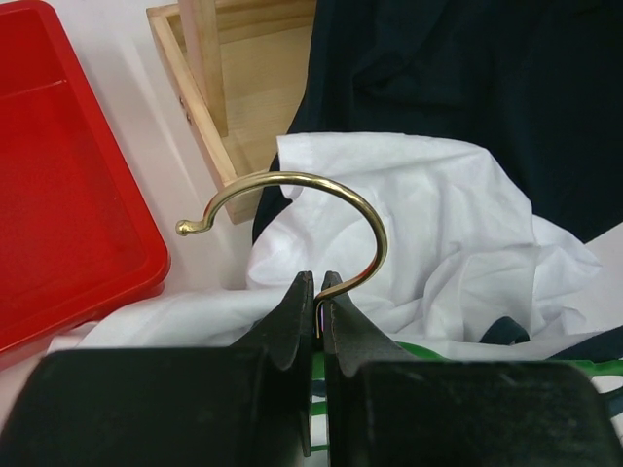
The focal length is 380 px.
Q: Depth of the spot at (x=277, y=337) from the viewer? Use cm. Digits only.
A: 8
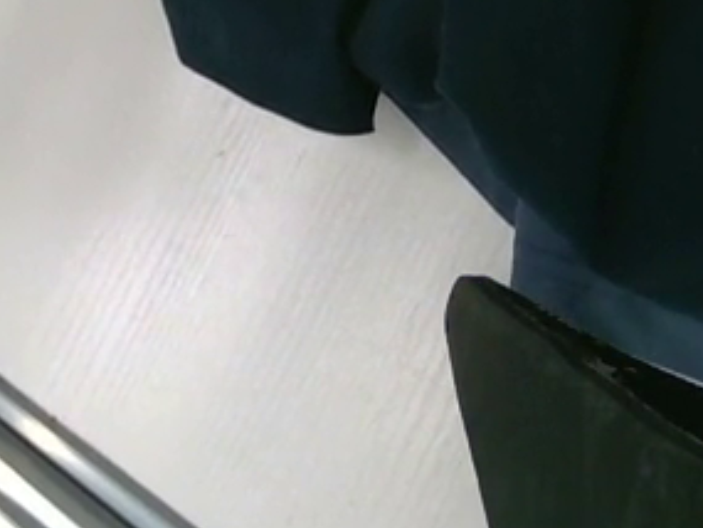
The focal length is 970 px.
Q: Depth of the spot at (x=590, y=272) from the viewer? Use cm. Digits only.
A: 29
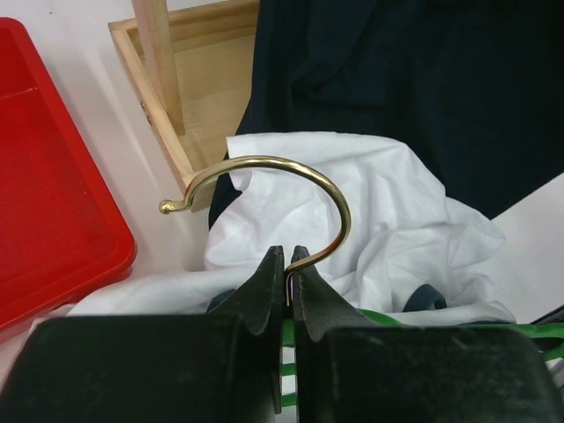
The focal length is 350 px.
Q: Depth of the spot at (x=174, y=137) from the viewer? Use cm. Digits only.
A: 34
